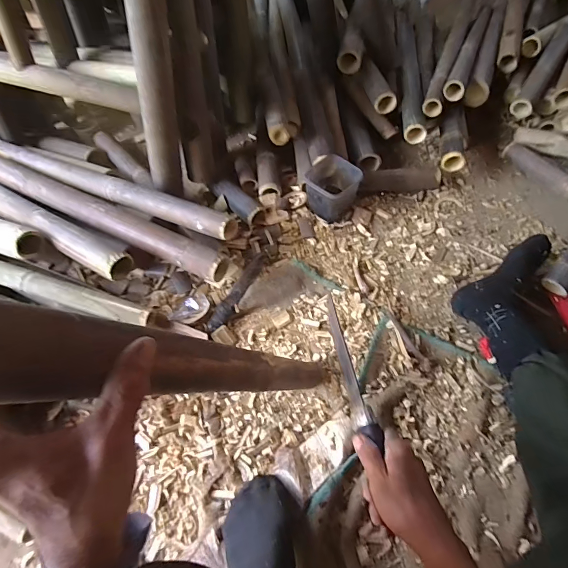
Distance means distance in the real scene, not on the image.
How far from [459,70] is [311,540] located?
1.095 metres

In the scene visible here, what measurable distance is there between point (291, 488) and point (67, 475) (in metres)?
0.442

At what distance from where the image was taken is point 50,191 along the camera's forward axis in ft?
2.884

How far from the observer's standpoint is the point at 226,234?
789mm

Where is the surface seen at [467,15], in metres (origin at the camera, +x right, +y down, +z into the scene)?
(0.595, -0.872, 1.100)

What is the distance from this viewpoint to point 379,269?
836 millimetres

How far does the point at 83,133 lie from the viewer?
120.1 cm

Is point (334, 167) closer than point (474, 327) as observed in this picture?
No

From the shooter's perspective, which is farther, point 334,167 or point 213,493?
point 334,167

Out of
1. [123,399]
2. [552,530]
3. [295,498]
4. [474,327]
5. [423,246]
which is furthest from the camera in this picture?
[423,246]

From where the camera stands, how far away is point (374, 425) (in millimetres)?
462

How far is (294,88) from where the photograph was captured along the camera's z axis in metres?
1.037

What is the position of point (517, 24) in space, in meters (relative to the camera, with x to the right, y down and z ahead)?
(0.732, -0.817, 1.056)

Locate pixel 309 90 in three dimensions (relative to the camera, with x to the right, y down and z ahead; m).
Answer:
(0.075, -0.562, 1.017)

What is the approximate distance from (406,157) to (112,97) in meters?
0.760

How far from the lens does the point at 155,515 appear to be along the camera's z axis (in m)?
0.627

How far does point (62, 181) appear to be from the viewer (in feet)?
2.942

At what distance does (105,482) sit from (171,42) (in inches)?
30.73

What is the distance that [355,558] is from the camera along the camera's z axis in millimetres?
565

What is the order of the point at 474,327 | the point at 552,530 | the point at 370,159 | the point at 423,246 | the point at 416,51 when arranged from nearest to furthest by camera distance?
the point at 552,530 < the point at 474,327 < the point at 423,246 < the point at 370,159 < the point at 416,51

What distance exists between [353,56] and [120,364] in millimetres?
1034

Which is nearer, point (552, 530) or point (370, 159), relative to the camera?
point (552, 530)

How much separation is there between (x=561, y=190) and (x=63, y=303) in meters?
1.178
